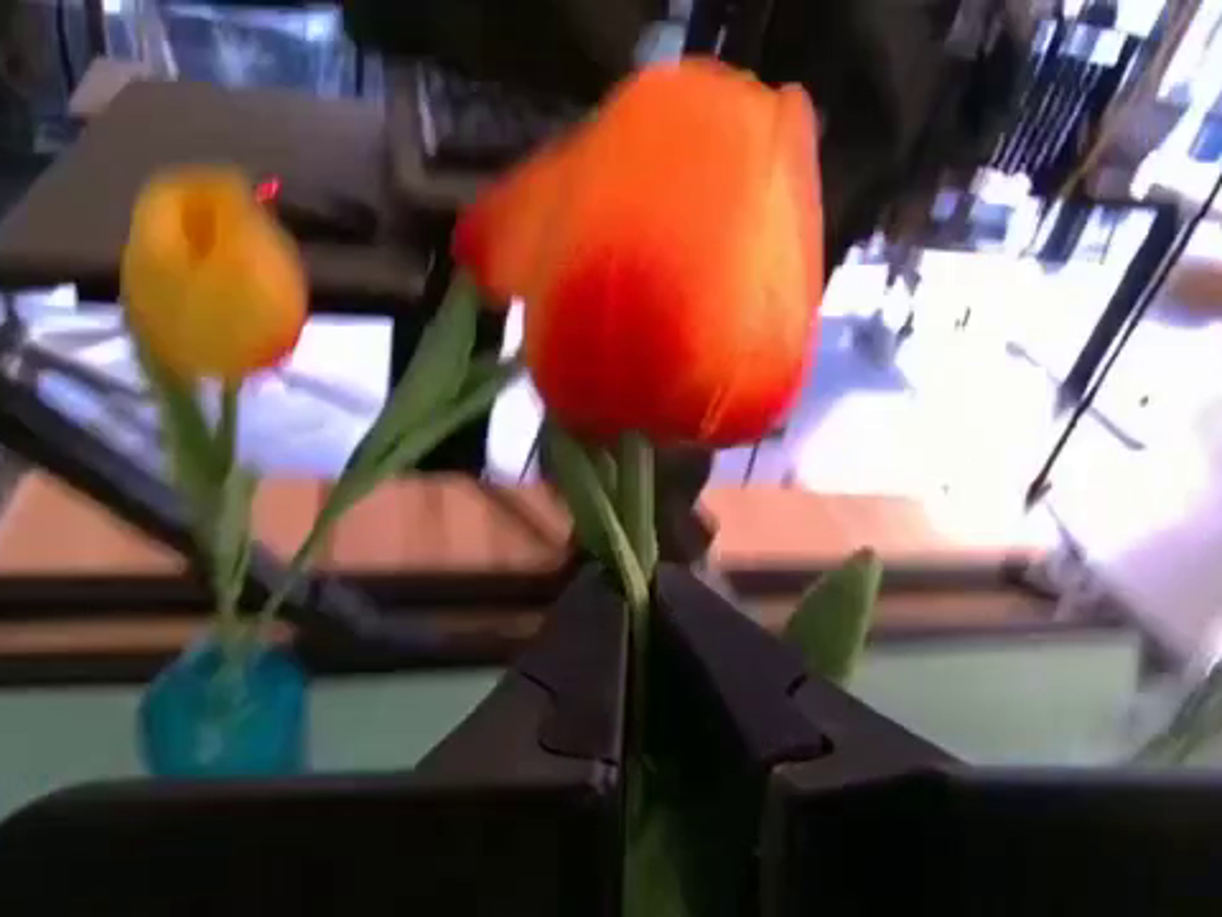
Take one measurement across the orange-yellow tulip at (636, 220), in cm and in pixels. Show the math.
True size ≈ 4.6 cm
Edges: (631, 77), (645, 433)
Size in pixels = √((645 − 631)² + (433 − 77)²) = 356 px
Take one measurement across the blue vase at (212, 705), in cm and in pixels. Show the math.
True size ≈ 6.1 cm
Edges: (141, 705), (304, 705)
Size in pixels = 304 − 141 = 163 px
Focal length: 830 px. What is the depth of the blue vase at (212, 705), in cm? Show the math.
Depth = focal length × true size ÷ size in pixels = 830 × 6.1 ÷ 163 = 31.1 cm
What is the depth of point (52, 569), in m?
0.44
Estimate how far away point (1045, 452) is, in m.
2.62
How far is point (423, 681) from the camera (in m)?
0.43
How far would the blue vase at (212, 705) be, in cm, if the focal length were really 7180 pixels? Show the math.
Depth = focal length × true size ÷ size in pixels = 7180 × 6.1 ÷ 163 = 268.7 cm
